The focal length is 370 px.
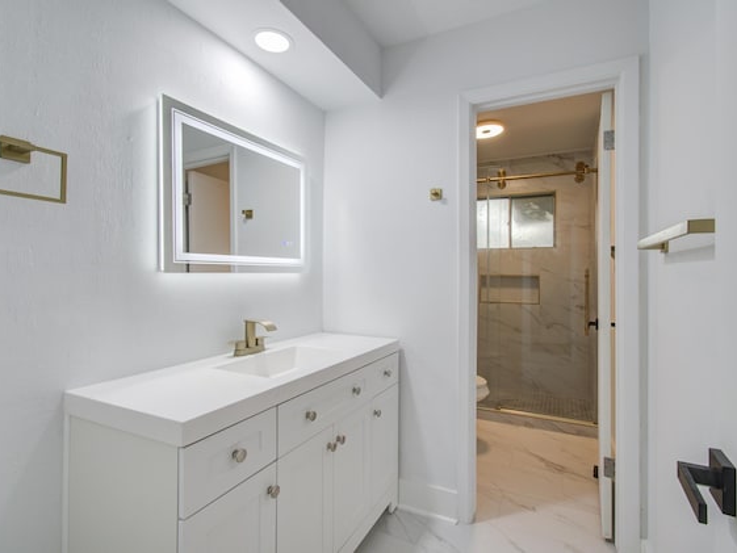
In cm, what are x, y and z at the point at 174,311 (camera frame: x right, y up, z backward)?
(-72, -13, -141)

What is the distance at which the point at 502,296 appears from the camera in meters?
3.65

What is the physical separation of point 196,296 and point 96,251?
376 mm

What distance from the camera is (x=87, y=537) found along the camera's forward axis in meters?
1.06

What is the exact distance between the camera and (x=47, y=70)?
3.55 feet

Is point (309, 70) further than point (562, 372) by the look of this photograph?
No

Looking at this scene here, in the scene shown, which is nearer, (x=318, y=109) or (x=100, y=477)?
(x=100, y=477)

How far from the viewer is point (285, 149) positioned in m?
1.92

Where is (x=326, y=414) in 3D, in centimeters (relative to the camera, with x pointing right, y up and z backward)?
(-15, -51, -137)

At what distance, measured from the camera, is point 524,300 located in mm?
3575

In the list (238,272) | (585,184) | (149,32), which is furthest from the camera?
(585,184)

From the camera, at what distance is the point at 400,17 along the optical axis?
5.92 ft

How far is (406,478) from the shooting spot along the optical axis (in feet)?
6.45

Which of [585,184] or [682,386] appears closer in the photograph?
[682,386]

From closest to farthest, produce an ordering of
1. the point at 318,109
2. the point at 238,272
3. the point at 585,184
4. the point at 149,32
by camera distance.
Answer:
1. the point at 149,32
2. the point at 238,272
3. the point at 318,109
4. the point at 585,184

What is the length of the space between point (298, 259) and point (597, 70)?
1.65m

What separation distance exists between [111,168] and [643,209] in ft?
6.57

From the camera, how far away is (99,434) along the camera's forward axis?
1041 mm

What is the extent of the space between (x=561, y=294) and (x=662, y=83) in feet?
7.99

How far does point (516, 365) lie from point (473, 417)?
196 centimetres

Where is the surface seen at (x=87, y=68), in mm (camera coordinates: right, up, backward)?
(-855, 634, -1165)

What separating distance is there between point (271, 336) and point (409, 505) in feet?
3.78

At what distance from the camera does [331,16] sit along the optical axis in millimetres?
1631
